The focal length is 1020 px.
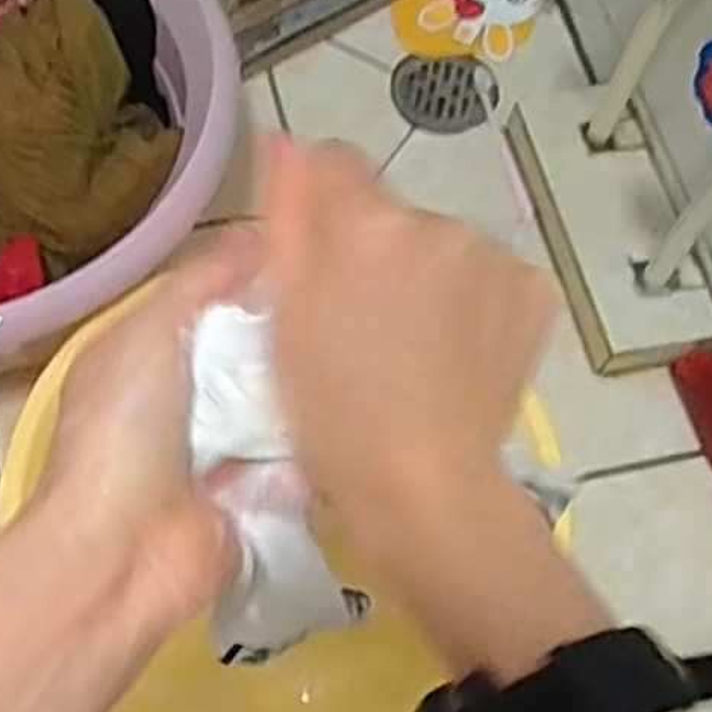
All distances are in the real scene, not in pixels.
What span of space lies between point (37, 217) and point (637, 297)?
0.51m

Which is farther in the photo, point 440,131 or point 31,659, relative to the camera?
point 440,131

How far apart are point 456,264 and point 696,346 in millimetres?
676

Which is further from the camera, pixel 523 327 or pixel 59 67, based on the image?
pixel 59 67

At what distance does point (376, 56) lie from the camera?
1066 millimetres

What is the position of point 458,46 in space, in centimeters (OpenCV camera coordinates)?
(10.1, -31.1, 108.1)

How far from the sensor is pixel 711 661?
0.79 metres

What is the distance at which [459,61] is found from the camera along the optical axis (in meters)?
1.07

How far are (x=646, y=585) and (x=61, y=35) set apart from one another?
0.63 metres

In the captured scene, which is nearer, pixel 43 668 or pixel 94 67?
pixel 43 668

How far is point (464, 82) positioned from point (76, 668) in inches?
35.63

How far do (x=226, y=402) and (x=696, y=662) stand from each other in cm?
61.7

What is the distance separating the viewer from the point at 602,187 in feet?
3.16

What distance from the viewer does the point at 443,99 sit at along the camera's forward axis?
1053 millimetres

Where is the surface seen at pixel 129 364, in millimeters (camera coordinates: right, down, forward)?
(-61, 2, 270)

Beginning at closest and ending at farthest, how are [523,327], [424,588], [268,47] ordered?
[424,588] < [523,327] < [268,47]

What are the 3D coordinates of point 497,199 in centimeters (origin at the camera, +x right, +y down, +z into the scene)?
(13.1, -14.5, 98.9)

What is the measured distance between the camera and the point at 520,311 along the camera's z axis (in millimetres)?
299

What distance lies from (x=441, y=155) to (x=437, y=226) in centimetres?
75.2

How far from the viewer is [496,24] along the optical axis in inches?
43.14

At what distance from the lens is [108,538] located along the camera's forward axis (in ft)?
0.83

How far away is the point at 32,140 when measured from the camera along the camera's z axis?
77.1 cm

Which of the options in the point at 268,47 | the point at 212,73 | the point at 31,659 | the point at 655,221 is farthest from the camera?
the point at 268,47
